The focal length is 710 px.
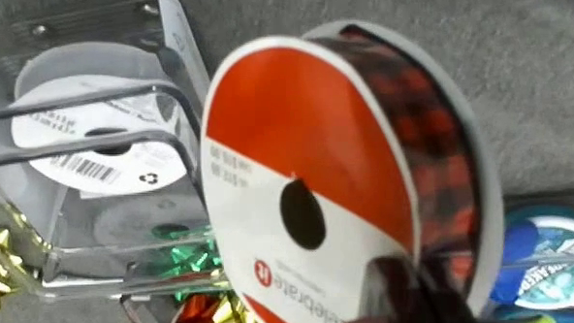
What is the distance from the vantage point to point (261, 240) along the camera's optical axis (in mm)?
206

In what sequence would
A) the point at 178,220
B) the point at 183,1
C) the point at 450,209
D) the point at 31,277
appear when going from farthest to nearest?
the point at 31,277
the point at 178,220
the point at 183,1
the point at 450,209

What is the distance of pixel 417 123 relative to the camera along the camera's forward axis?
0.530 ft

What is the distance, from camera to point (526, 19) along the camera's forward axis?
1.155ft

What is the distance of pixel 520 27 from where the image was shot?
355 mm

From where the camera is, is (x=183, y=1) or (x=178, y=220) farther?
(x=178, y=220)

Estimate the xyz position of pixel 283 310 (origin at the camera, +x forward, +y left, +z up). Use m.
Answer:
(0.207, 0.001, -0.044)

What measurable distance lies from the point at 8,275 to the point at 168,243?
5.35 inches

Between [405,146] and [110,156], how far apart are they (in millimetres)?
208

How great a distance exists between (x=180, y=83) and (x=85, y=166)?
0.228ft

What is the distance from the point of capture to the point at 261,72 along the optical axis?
0.186 meters

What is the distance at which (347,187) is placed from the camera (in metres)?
0.172

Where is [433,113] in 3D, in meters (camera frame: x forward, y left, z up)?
(0.165, -0.034, 0.011)

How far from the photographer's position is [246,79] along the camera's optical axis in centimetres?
19.2

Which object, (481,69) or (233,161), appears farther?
(481,69)

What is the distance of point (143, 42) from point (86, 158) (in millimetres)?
68

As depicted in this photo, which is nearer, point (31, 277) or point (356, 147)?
point (356, 147)

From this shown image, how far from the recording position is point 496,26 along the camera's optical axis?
35.5cm

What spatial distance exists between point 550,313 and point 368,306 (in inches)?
15.90

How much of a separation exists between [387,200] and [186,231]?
30.2 cm

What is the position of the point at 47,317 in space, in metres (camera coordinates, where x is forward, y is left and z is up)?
(0.580, 0.198, -0.130)

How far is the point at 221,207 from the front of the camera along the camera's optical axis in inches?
8.60

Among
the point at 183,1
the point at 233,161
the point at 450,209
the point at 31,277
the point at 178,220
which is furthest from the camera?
the point at 31,277
